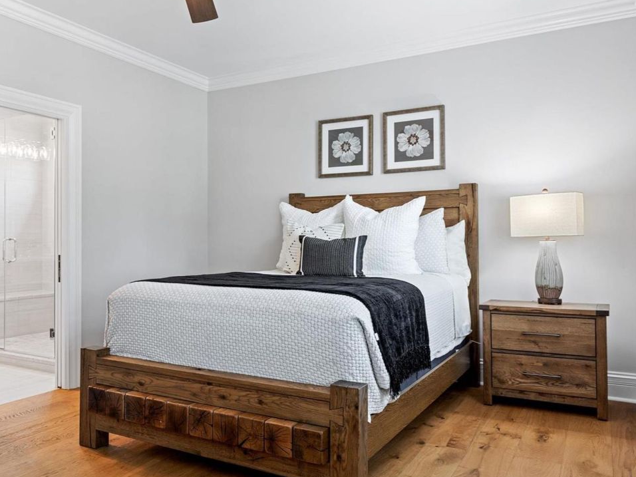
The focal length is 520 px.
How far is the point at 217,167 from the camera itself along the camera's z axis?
497 cm

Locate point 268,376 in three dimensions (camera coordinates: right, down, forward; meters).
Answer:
(-0.21, 0.57, 2.13)

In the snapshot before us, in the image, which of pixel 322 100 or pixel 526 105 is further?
pixel 322 100

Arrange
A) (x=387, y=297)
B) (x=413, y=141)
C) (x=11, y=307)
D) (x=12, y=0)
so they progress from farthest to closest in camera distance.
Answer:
(x=11, y=307) → (x=413, y=141) → (x=12, y=0) → (x=387, y=297)

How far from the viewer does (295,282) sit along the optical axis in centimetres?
264

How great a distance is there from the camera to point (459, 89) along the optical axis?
3.93 m

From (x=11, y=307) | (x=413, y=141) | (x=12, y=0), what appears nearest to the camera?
(x=12, y=0)

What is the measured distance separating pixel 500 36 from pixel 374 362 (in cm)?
282

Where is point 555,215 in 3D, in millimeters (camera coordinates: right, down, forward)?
(1436, -136, 3181)

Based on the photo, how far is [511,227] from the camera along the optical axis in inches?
133

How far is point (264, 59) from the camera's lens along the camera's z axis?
4.42 metres

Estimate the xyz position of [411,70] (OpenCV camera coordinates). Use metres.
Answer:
(0.73, -1.32, 4.11)

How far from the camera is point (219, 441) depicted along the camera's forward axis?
84.1 inches

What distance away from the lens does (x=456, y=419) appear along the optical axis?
3.01 m

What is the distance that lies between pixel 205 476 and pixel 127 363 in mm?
645

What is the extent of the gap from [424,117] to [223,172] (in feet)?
6.41

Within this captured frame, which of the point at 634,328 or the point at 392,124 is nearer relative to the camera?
the point at 634,328

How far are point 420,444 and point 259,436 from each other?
0.98 m

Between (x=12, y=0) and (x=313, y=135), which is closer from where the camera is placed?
(x=12, y=0)

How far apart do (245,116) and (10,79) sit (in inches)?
79.4

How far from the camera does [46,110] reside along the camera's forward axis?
3498mm

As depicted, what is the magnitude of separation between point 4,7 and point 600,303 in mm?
4267

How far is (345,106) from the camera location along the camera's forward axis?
4381mm
